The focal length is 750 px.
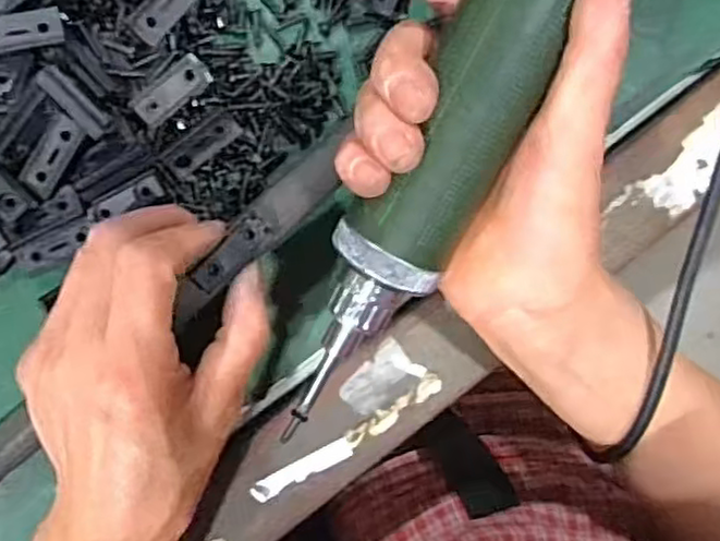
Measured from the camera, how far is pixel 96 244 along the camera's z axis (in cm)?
27.0

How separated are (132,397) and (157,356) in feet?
0.052

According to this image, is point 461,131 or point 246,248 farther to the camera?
point 246,248

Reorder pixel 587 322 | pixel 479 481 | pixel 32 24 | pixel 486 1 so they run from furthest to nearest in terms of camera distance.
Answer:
pixel 479 481 > pixel 32 24 > pixel 587 322 > pixel 486 1

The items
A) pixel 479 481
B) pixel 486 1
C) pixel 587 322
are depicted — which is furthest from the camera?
pixel 479 481

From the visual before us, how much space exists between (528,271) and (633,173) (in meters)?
0.118

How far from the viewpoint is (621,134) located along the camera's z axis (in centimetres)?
35.5

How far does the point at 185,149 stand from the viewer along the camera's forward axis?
1.043ft

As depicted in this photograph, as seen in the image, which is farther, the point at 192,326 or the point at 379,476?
the point at 379,476

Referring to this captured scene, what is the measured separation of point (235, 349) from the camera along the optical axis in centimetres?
28.5

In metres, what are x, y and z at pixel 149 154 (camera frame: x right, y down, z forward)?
(-0.088, -0.048, 0.315)

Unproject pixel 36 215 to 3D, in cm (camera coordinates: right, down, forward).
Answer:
(-13.4, -2.3, 31.5)

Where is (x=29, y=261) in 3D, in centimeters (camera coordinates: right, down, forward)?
(-14.1, -0.4, 32.4)

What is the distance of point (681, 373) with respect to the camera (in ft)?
1.021

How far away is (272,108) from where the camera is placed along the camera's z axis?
0.332 m

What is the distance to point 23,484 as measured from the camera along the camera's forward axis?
336mm

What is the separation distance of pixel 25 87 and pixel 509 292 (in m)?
0.211

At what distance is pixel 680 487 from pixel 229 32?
0.928ft

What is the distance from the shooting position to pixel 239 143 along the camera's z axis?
329 millimetres

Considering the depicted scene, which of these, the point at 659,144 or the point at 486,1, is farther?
the point at 659,144

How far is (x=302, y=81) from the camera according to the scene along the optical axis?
333 millimetres

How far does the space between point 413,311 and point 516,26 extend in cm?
14.3
